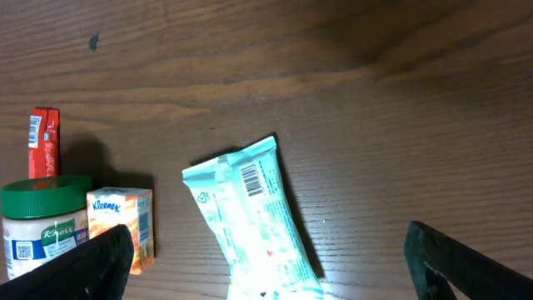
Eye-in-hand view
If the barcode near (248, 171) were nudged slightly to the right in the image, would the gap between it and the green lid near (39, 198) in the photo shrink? No
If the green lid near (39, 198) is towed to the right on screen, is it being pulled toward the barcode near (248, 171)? Yes
